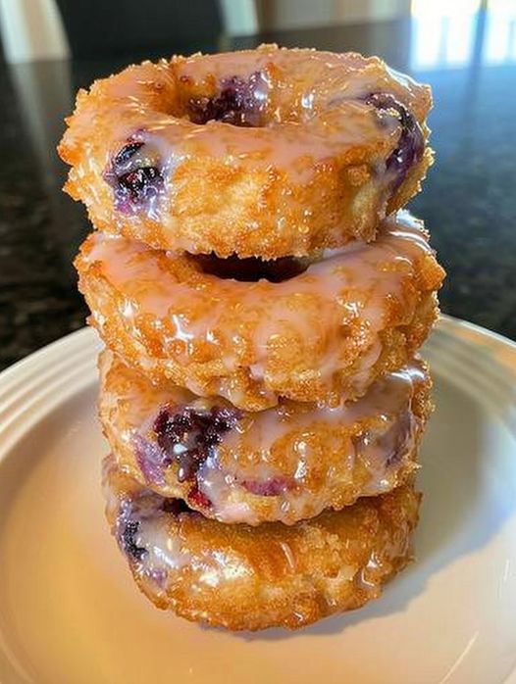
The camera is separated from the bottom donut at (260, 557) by 32.4 centimetres.
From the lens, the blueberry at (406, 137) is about 29.6 centimetres away.
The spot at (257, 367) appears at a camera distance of 29.3 centimetres.
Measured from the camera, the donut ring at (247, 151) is 28.6 centimetres away.
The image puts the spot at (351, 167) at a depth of 28.7 centimetres.
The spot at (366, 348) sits 29.4 centimetres from the camera.
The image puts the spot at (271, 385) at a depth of 29.4 centimetres.
